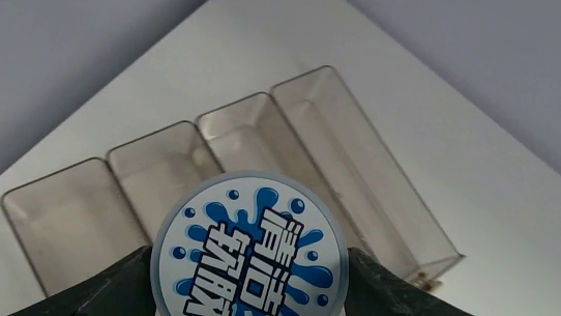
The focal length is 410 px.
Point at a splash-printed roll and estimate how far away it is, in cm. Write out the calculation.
Location: (251, 271)
Edge pixels: (151, 270), (347, 270)
Size in pixels = 347 - 151 = 196 px
Real size: about 6.0 cm
Distance = focal length * real size / size in pixels = 410 * 6.0 / 196 = 12.6 cm
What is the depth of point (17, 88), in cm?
32.7
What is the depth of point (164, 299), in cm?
12.0
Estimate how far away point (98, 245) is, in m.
0.350
